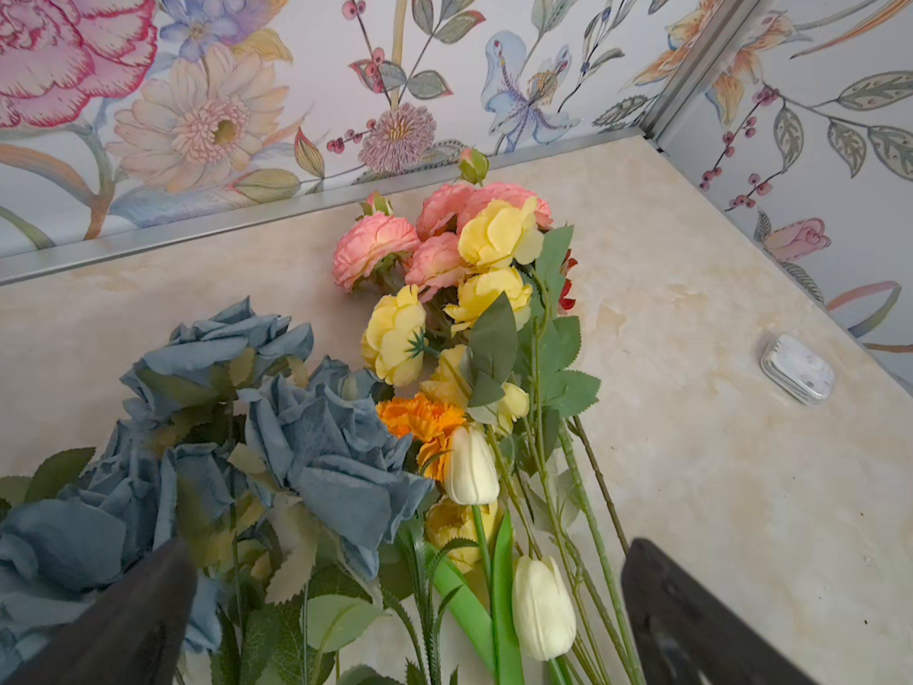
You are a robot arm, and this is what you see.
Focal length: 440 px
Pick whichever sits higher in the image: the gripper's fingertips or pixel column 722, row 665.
The gripper's fingertips

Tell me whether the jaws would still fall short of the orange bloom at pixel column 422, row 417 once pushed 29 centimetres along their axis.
No

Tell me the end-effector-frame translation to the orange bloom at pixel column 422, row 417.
Right: 0.7 centimetres, then down: 7.5 centimetres, then forward: 14.0 centimetres

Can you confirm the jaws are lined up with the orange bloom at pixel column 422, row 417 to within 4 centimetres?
No

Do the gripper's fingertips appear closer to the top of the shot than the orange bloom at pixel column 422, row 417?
No

